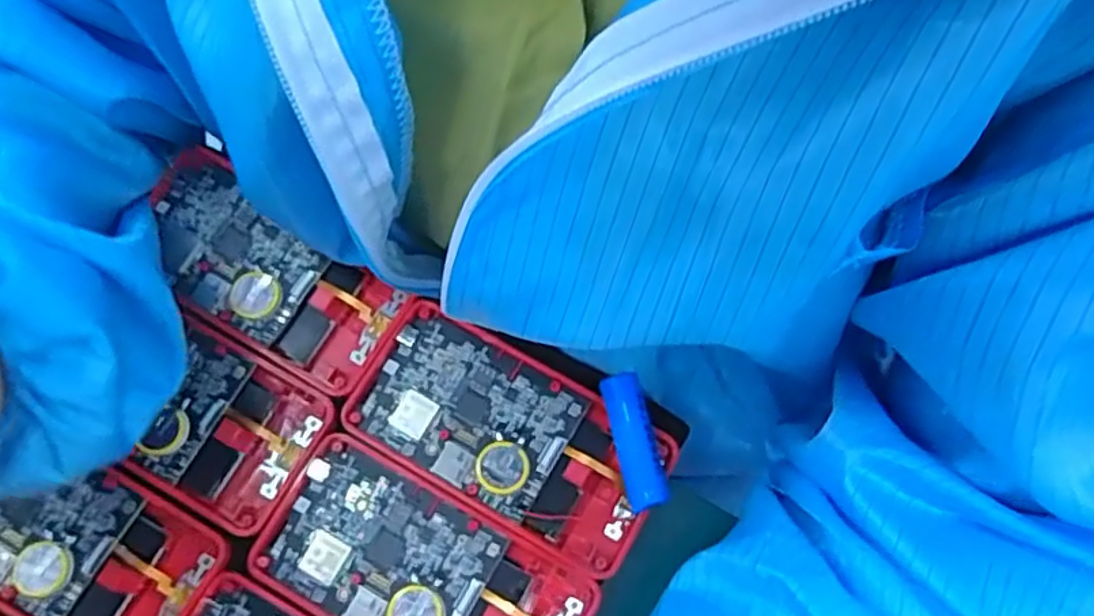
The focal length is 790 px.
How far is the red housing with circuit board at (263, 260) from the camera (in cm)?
33.1
